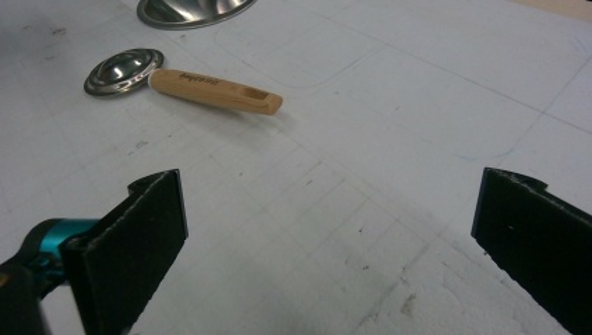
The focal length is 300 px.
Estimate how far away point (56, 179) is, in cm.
20.6
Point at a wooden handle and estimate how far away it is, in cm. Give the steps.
Position in the image: (203, 88)
Opposite edges: (212, 105), (218, 78)
Span in pixels = √((218 − 212)² + (105 − 78)²) = 28 px
Physical span ≈ 2.0 cm
Depth = focal length × physical span / span in pixels = 300 × 2.0 / 28 = 21.4 cm
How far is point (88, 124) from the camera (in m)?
0.237
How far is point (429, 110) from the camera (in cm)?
21.1
